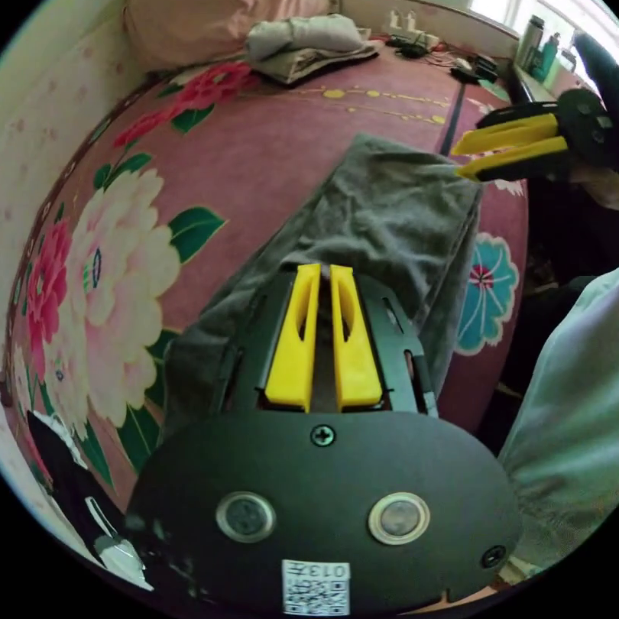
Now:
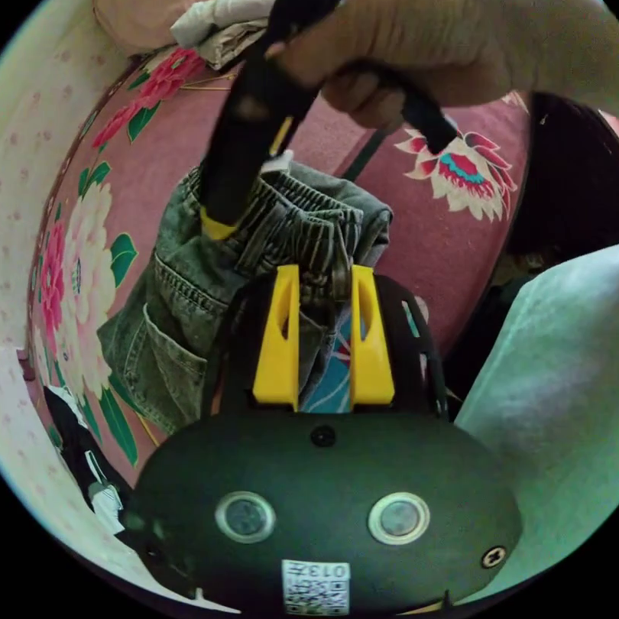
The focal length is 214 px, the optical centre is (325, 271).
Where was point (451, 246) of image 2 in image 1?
[502, 222]
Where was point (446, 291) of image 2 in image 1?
[508, 248]
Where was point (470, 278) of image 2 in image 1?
[517, 240]
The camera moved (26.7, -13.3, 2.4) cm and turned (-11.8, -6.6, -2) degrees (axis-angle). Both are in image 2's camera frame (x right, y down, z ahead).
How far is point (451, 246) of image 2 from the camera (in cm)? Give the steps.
Match in image 1: (502, 222)
Lens distortion: too large to triangulate
Depth ≈ 28.3 cm
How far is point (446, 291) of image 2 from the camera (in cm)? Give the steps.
Match in image 1: (508, 248)
Lens distortion: too large to triangulate
Depth ≈ 27.5 cm
